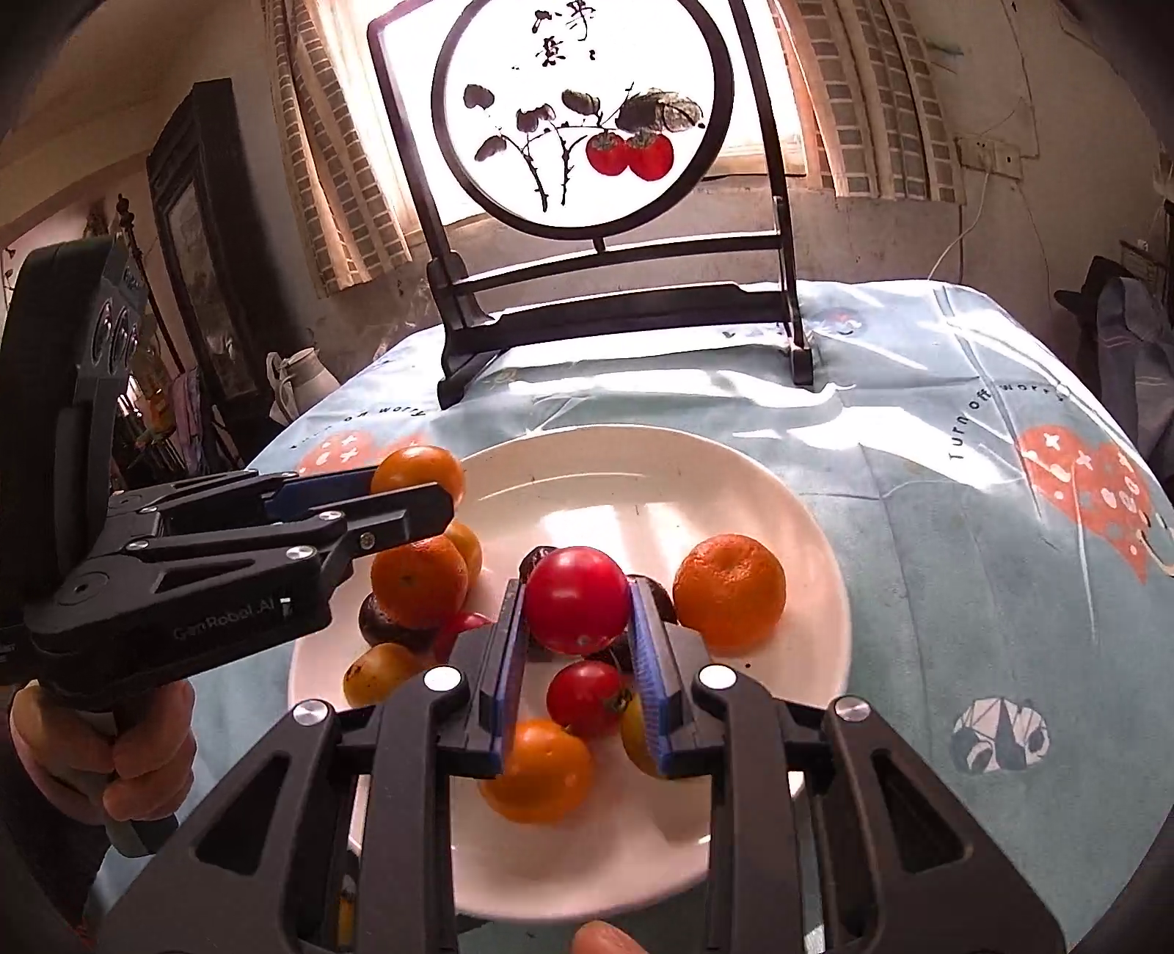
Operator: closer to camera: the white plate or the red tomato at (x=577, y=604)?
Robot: Weighing the white plate against the red tomato at (x=577, y=604) for camera distance, the nearer is the red tomato.
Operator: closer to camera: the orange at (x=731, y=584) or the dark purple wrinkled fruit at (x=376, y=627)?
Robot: Weighing the orange at (x=731, y=584) against the dark purple wrinkled fruit at (x=376, y=627) for camera distance, the nearer is the orange.
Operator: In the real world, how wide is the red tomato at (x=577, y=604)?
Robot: The red tomato at (x=577, y=604) is roughly 2.6 cm across.
